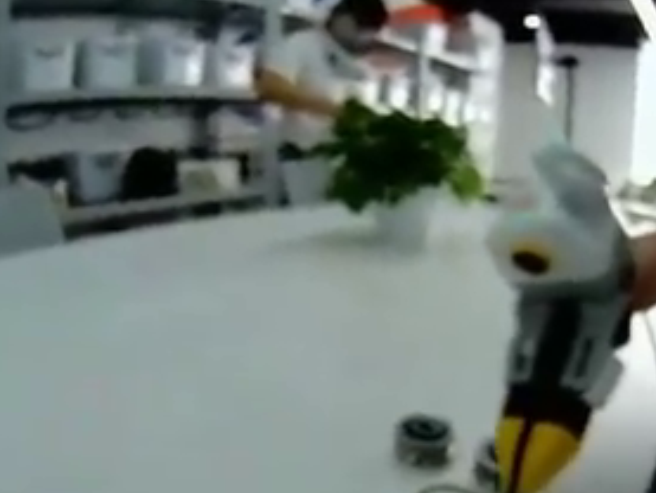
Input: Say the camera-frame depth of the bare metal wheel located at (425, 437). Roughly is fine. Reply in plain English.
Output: Roughly 32cm from the viewpoint.
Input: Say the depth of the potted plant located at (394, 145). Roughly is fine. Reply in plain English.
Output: Roughly 96cm from the viewpoint.
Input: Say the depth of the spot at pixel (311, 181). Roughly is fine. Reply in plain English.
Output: Roughly 159cm from the viewpoint.
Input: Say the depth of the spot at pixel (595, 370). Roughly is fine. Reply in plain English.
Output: Roughly 25cm from the viewpoint.
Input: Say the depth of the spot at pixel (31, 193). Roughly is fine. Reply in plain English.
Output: Roughly 118cm from the viewpoint.
